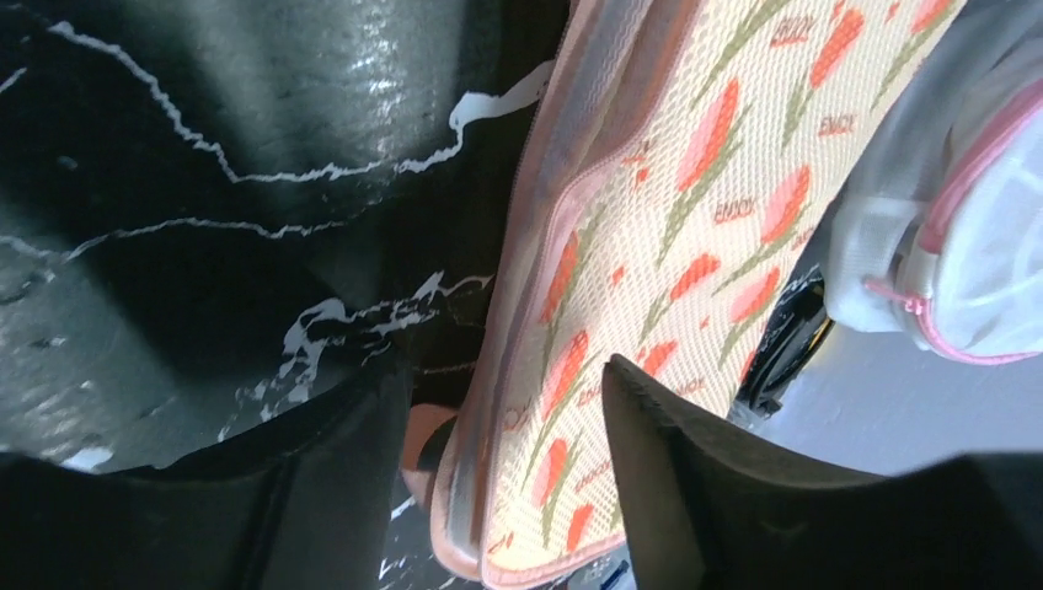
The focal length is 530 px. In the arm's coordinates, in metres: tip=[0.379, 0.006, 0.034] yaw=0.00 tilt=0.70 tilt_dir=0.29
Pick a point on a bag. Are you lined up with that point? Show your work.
Bag: at (936, 245)
Where the gripper would land, going straight down: (503, 363)
Gap right in the picture: about 0.206 m
Gap up in the picture: about -0.021 m (as if seen from straight overhead; perspective puts the point's pixel above the landing spot)
Picture right, in the arm's axes = (cos(yaw), sin(yaw)) = (cos(0.00), sin(0.00)) = (1.000, 0.000)
Picture up, in the arm's axes = (-sin(yaw), cos(yaw)) = (0.000, 1.000)
Move = gap right * picture right + gap up * picture up = 0.206 * (1.000, 0.000) + (-0.021) * (0.000, 1.000) = (0.206, -0.021) m
New position = tip + move = (0.379, 0.006) + (0.206, -0.021) = (0.585, -0.015) m
Length of the move = sqrt(0.206^2 + (-0.021)^2) = 0.207 m
Lined up (within 0.02 m)? 0.207 >= 0.02, so no
